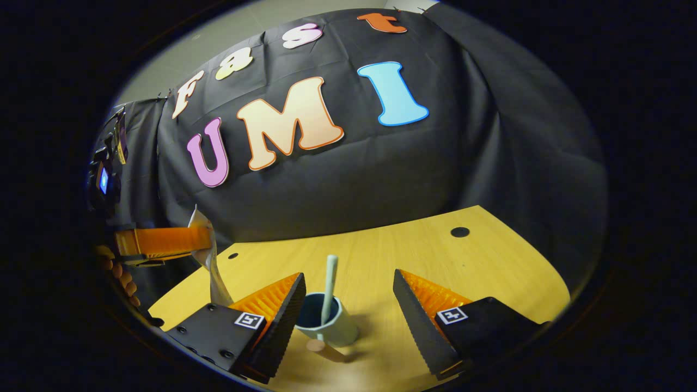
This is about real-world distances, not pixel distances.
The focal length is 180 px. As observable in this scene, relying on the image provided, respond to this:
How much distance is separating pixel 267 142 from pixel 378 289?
0.600 metres

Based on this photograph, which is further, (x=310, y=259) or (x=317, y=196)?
(x=317, y=196)

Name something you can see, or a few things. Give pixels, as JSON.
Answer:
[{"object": "light blue-green cup", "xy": [325, 325]}]

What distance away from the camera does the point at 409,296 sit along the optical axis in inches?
3.92

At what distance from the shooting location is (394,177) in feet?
1.781

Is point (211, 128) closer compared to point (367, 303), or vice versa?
point (367, 303)

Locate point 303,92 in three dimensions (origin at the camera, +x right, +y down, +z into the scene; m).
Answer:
(-0.153, -0.420, 0.477)

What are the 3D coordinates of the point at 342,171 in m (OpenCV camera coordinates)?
(-0.018, -0.107, 0.554)

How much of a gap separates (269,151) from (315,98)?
0.261m

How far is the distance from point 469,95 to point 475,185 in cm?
38.7

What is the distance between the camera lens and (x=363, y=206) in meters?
0.588

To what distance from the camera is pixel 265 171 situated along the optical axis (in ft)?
1.896

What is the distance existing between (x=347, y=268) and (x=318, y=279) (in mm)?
79

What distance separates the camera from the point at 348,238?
0.559 metres

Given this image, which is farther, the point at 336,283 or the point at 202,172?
the point at 202,172

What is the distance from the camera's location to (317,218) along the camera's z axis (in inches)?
24.54

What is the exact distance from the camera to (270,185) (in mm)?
596

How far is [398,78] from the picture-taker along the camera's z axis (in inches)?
16.92
